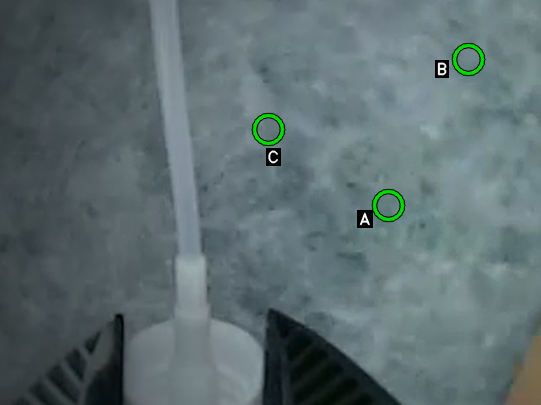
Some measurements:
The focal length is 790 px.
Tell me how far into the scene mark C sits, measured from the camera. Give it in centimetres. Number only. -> 13.8
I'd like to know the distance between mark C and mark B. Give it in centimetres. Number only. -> 3.6
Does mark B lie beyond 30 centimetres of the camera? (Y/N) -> N
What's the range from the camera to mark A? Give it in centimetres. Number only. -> 14.5
